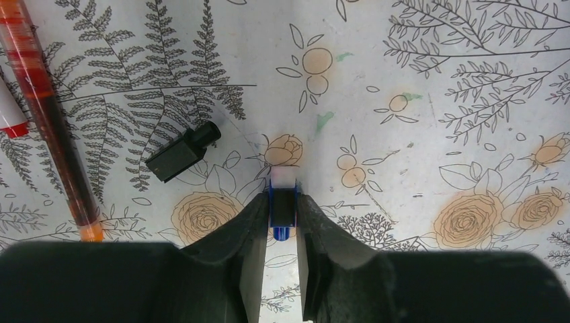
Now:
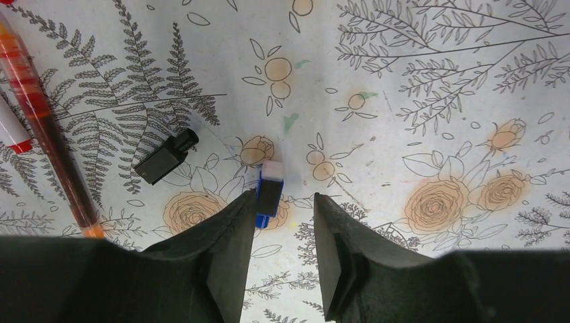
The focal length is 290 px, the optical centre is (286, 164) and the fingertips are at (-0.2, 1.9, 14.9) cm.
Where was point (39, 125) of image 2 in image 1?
[38, 106]
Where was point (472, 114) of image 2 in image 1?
[519, 124]
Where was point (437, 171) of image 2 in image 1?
[473, 184]
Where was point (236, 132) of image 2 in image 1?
[262, 129]
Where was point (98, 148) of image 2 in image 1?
[104, 137]
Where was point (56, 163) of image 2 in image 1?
[55, 151]
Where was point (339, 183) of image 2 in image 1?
[369, 191]
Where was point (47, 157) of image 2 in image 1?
[45, 143]
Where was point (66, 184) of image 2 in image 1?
[65, 176]
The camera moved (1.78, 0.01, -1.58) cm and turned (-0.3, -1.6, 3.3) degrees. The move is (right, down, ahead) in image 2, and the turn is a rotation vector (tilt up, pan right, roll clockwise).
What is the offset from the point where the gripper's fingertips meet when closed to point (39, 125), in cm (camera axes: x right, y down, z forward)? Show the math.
In image 1: (38, 106)
Lens distortion: small
Without the rotation = (38, 106) rotated by (0.3, 1.6, -3.3) degrees = (49, 120)
Shift in x = 49 - 39 = 10 px
Pixels from centre = 49 - 286 = -237 px
Depth = (focal length * move right - pixels from centre * move ahead) / shift = (290 * 1.78 - (-237) * (-1.58)) / 10 = (516.2 - 374.46) / 10 = 141.74 / 10 = 14.2 cm
Right of the camera ~ -12.3 cm
Down from the camera ~ -1.9 cm
From the fingertips = (right, down, depth) - fingertips = (-12.3, -1.9, 14.2) - (-0.2, 1.9, 14.9) = (-12.1, -3.8, -0.7) cm
Would closing now pinch that exact spot? no
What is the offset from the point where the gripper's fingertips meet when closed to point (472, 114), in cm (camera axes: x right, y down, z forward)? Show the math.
In image 1: (519, 124)
Lens distortion: small
Without the rotation = (519, 124) rotated by (0.3, 1.6, -3.3) degrees = (530, 108)
Shift in x = 530 - 472 = 58 px
Pixels from centre = 530 - 286 = 244 px
Depth = (focal length * move right - pixels from centre * move ahead) / shift = (290 * 1.78 - 244 * (-1.58)) / 58 = (516.2 - (-385.52)) / 58 = 901.72 / 58 = 15.5 cm
Right of the camera = (x - centre x) * depth / focal length = (472 - 286) * 15.5 / 290 = 9.9 cm
Down from the camera = (y - centre y) * depth / focal length = (114 - 164) * 15.5 / 290 = -2.7 cm
From the fingertips = (right, down, depth) - fingertips = (9.9, -2.7, 15.5) - (-0.2, 1.9, 14.9) = (10.1, -4.6, 0.6) cm
Would closing now pinch that exact spot? no
